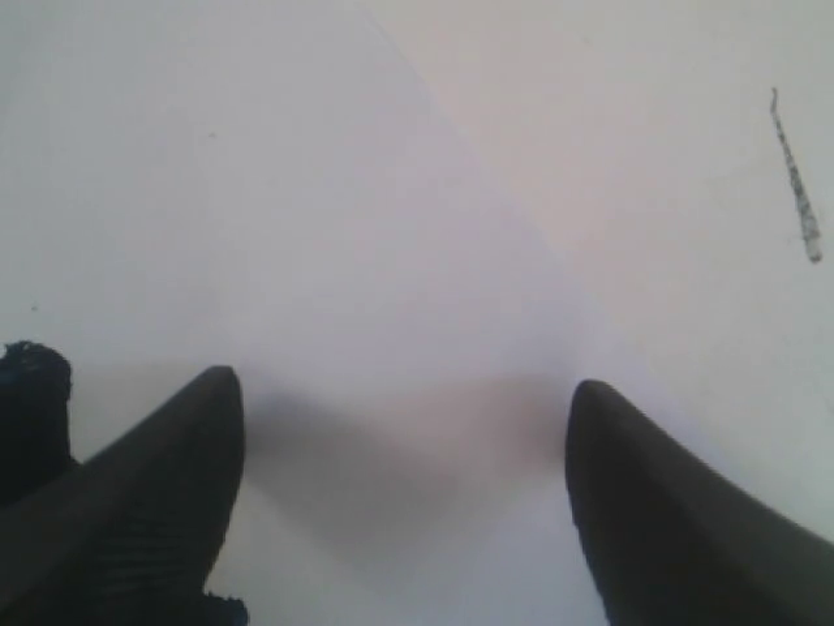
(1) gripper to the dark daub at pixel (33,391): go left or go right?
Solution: left
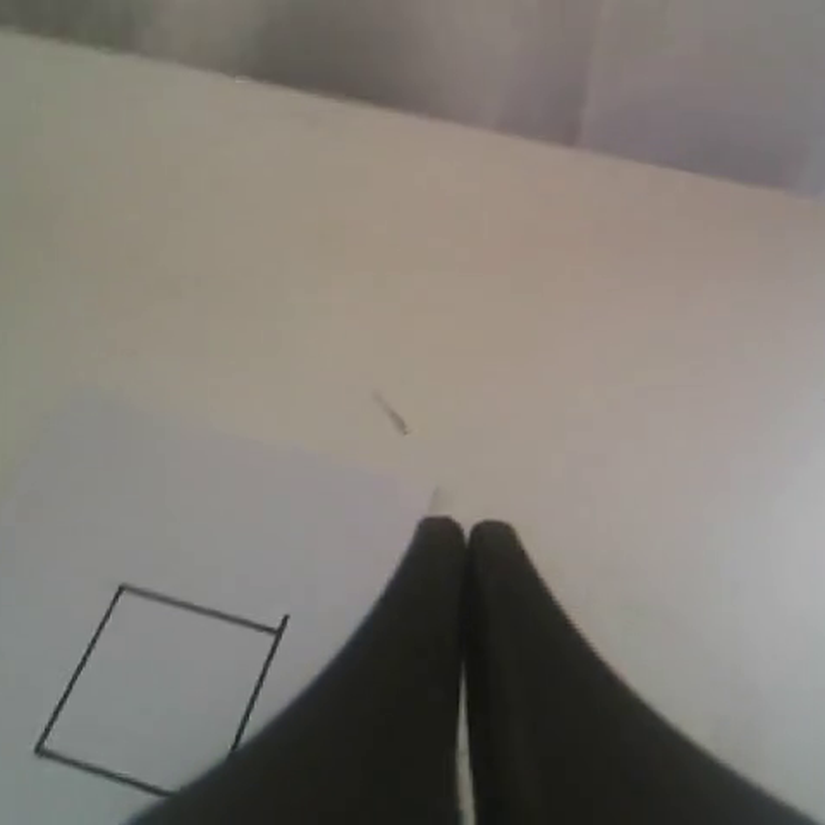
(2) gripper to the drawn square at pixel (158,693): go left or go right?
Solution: left
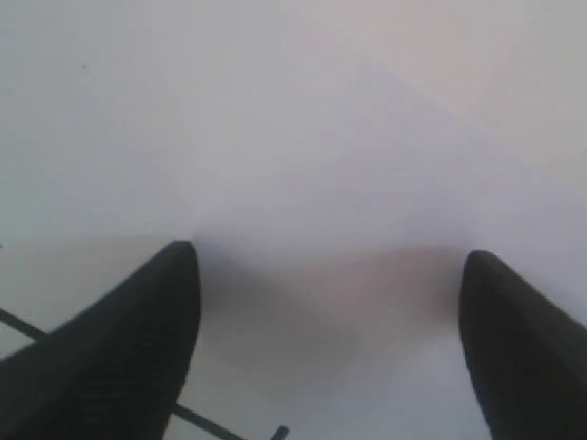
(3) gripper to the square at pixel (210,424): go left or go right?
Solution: left
